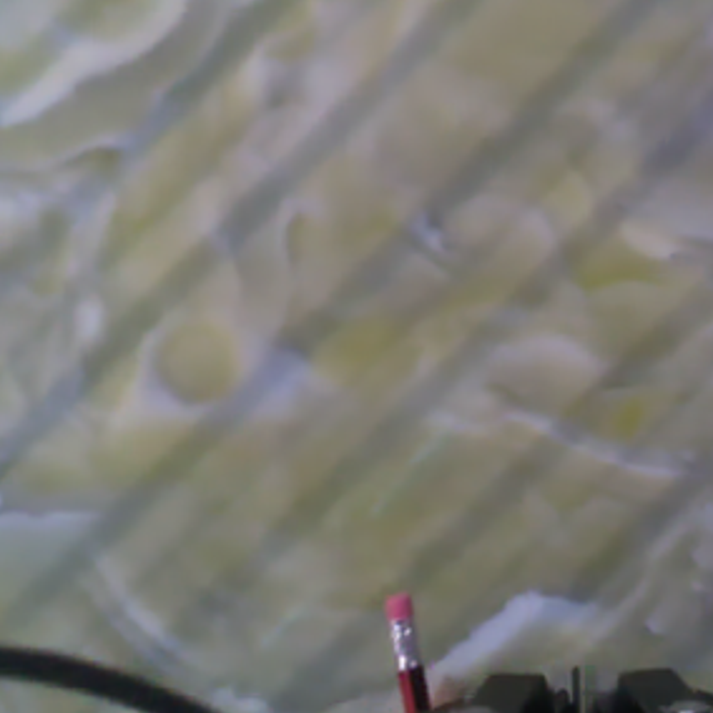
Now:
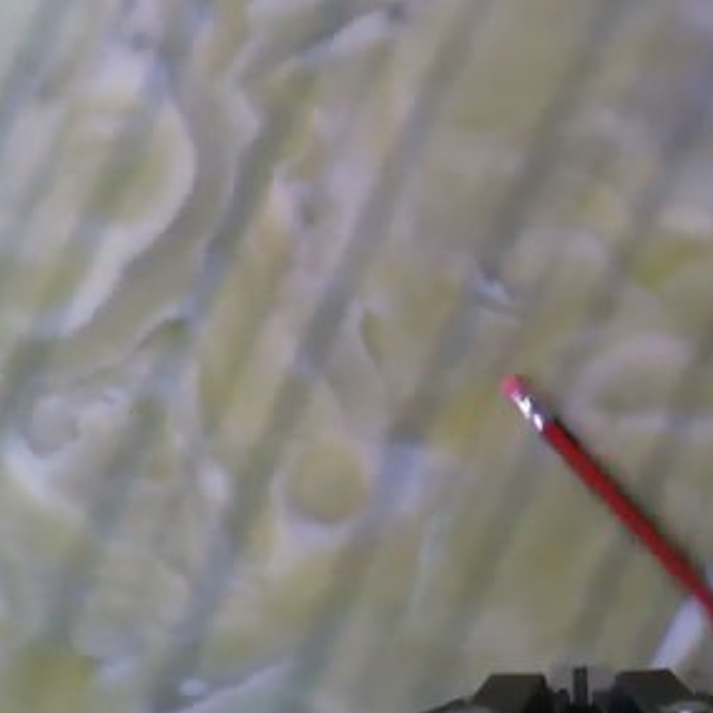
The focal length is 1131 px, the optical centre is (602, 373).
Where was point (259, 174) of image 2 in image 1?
[243, 38]
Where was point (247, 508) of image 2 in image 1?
[111, 356]
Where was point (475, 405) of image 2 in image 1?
[372, 342]
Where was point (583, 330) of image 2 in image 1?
[502, 307]
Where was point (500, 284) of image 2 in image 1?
[440, 234]
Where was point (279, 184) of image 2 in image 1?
[259, 56]
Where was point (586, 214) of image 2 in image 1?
[546, 196]
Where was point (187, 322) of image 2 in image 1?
[121, 156]
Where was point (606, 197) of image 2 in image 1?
[572, 186]
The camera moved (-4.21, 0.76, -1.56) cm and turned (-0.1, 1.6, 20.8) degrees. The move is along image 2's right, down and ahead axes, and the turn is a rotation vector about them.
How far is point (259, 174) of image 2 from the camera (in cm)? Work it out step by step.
In image 1: (243, 38)
Lens distortion: small
With the camera's turn undone = (243, 38) rotated by (0.1, -1.6, -20.8) degrees = (111, 189)
Shift in x = 111 - 259 = -148 px
Pixels from centre = 111 - 602 = -491 px
Depth = (focal length · move right - pixels from centre · move ahead) / shift = (1131 · (-4.21) - (-491) · (-1.56)) / (-148) = (-4761.51 - 765.96) / (-148) = -5527.47 / (-148) = 37.3 cm
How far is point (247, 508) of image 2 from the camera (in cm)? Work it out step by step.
In image 1: (111, 356)
Lens distortion: small
With the camera's turn undone = (111, 356) rotated by (0.1, -1.6, -20.8) degrees = (100, 537)
Shift in x = 100 - 247 = -147 px
Pixels from centre = 100 - 602 = -502 px
Depth = (focal length · move right - pixels from centre · move ahead) / shift = (1131 · (-4.21) - (-502) · (-1.56)) / (-147) = (-4761.51 - 783.12) / (-147) = -5544.63 / (-147) = 37.7 cm
